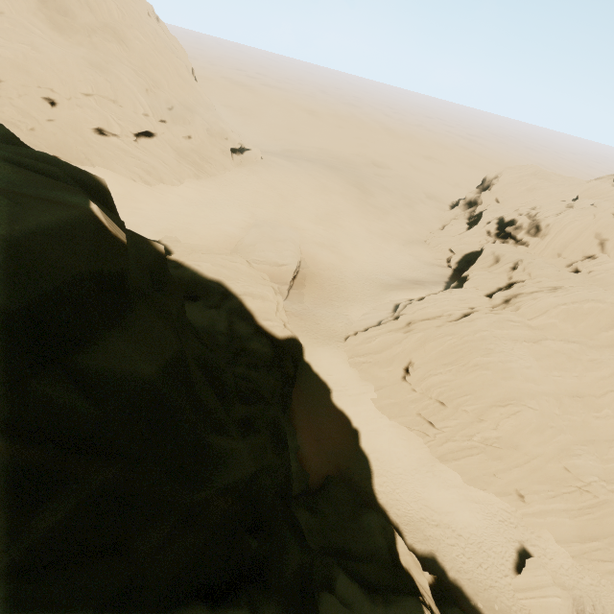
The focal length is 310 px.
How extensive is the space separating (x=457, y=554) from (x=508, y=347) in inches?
693

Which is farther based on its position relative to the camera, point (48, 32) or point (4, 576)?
point (48, 32)

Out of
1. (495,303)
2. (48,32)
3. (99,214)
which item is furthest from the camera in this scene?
(48,32)

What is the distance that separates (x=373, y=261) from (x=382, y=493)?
3299cm

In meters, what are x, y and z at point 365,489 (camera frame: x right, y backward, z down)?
(5.05, -26.69, 15.89)

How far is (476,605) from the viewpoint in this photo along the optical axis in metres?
22.3

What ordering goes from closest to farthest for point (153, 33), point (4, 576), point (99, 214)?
point (4, 576) < point (99, 214) < point (153, 33)

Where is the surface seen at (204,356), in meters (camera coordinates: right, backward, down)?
(-2.21, -6.63, 1.07)

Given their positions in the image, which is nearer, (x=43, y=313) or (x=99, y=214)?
(x=43, y=313)

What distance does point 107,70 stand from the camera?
3894 centimetres

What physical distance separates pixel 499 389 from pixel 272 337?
19102mm

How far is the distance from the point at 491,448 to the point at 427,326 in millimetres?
12331

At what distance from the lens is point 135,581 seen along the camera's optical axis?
3.70 m

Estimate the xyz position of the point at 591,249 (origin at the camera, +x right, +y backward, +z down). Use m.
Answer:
(37.18, -40.12, -7.46)

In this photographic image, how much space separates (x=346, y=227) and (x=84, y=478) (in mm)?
51419

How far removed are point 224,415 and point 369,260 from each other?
46.3m

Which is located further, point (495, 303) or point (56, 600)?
point (495, 303)

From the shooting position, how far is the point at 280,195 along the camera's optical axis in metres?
50.2

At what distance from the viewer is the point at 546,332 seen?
28.6 meters

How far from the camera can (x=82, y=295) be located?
11.1ft

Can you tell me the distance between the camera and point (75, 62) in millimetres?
37094

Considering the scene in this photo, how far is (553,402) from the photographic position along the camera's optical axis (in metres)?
26.4

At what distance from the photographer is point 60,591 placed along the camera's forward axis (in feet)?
10.1
